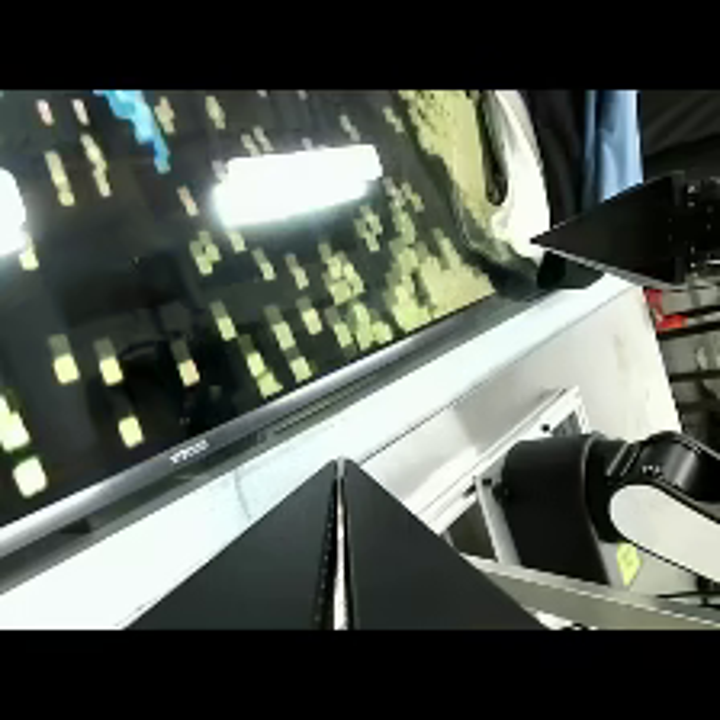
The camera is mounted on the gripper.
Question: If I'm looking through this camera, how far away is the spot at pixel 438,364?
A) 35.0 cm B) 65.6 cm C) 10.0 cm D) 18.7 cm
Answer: B

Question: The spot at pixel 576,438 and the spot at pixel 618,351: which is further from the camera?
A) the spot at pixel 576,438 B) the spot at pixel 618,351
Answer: B

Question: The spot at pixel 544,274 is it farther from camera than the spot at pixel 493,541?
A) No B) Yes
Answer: B

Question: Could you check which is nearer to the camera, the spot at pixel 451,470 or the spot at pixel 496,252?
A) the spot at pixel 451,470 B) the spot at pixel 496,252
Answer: A

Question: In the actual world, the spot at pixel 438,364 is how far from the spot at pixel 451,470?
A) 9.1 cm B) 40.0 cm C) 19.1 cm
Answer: A

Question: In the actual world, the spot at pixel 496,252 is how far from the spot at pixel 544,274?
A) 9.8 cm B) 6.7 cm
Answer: B

